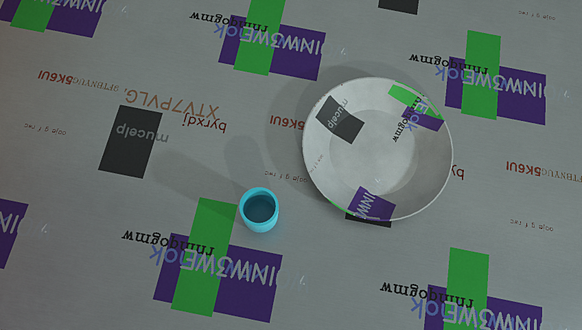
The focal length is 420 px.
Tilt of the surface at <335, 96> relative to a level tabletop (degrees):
37 degrees
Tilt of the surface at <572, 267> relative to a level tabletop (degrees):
0 degrees
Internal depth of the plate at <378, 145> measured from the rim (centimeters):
2.0 cm
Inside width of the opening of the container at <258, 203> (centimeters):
3.4 cm
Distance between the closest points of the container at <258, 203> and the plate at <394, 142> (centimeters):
4.7 cm
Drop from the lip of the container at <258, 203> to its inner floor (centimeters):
4.5 cm
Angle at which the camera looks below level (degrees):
73 degrees
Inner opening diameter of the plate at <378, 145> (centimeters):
16.9 cm
